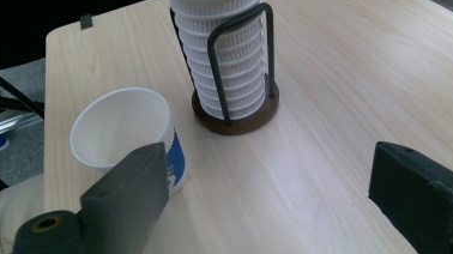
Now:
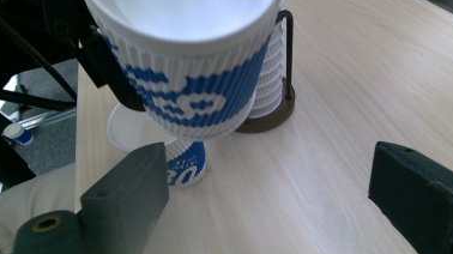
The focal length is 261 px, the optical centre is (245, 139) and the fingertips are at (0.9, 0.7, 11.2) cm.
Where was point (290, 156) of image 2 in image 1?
[276, 159]
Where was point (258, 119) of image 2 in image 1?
[240, 120]
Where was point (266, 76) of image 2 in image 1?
[247, 74]
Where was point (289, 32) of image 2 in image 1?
[269, 26]
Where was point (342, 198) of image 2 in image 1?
[330, 202]
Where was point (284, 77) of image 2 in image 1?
[266, 73]
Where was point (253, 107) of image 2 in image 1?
[234, 108]
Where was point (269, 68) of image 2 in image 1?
[249, 66]
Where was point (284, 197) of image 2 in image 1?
[270, 202]
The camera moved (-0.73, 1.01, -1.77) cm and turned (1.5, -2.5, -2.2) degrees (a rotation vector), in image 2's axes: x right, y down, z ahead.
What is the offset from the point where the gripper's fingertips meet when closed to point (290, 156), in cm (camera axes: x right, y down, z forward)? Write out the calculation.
Same point in image 1: (276, 159)
Lens distortion: small
Corrected for the turn = (276, 159) rotated by (-1.5, 2.5, 2.2) degrees = (287, 167)
Disparity in y = 167 − 156 = 11 px
Pixels from centre = 167 − 139 = 28 px
Depth = (focal length × move down − pixels from centre × move ahead) / disparity = (261 × 1.01 − 28 × (-1.77)) / 11 = (263.61 − (-49.56)) / 11 = 313.17 / 11 = 28.5 cm
Right of the camera = (x − centre x) × depth / focal length = (290 − 245) × 28.5 / 261 = 4.9 cm
Down from the camera = (y − centre y) × depth / focal length = (156 − 139) × 28.5 / 261 = 1.9 cm
Offset = (right, down, depth) − fingertips = (4.9, 1.9, 28.5) − (0.9, 0.7, 11.2) = (4.0, 1.2, 17.3) cm
Between the fingers? no
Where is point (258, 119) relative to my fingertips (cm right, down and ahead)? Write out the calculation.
Same point in image 1: (240, 120)
Lens distortion: small
Corrected for the turn = (240, 120) rotated by (-1.5, 2.5, 2.2) degrees = (252, 127)
Disparity in y = 127 − 119 = 8 px, too small to triangulate
Depth ≈ 30.9 cm
Right of the camera = (x − centre x) × depth / focal length = (258 − 245) × 30.9 / 261 = 1.5 cm
Down from the camera = (y − centre y) × depth / focal length = (119 − 139) × 30.9 / 261 = -2.4 cm
Offset = (right, down, depth) − fingertips = (1.5, -2.4, 30.9) − (0.9, 0.7, 11.2) = (0.6, -3.1, 19.7) cm
Between the fingers? no
